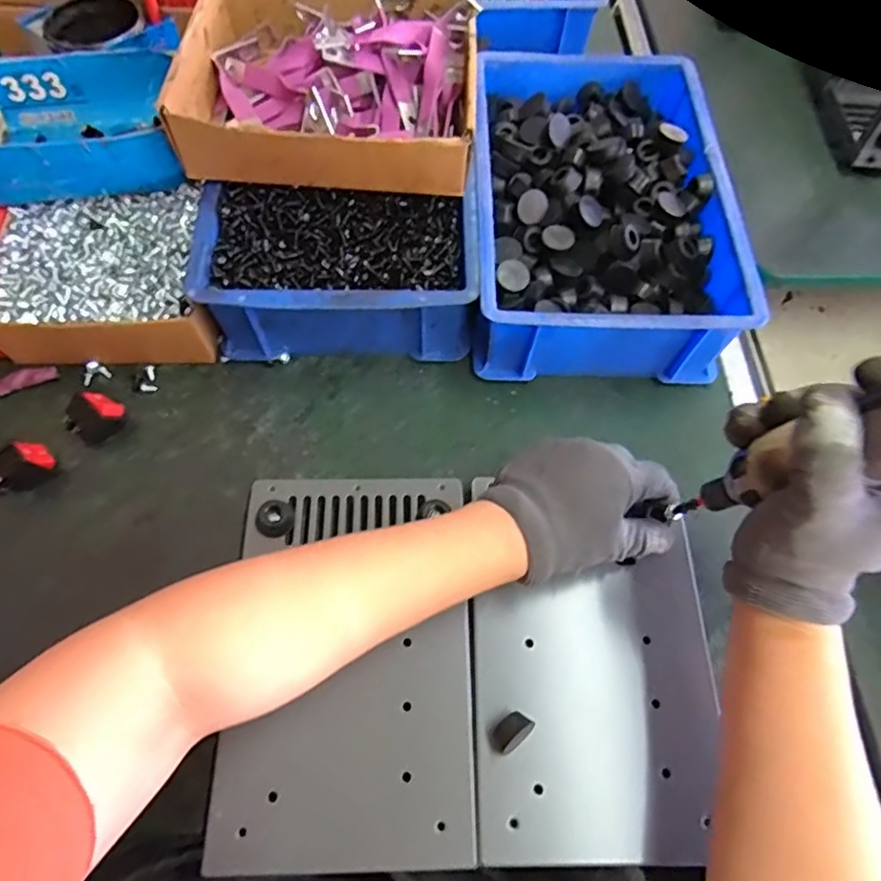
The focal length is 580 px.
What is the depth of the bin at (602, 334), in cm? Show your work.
Edge pixels: (618, 55), (618, 377)
Actual span: about 27.6 cm
Span in the image = 377 - 55 = 322 px
Depth = focal length * actual span / span in the image = 580 * 27.6 / 322 = 49.7 cm
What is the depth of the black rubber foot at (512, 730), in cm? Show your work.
Edge pixels: (493, 750), (527, 716)
Actual span: about 2.8 cm
Span in the image = sqrt((527 - 493)^2 + (750 - 716)^2) = 48 px
Depth = focal length * actual span / span in the image = 580 * 2.8 / 48 = 33.8 cm
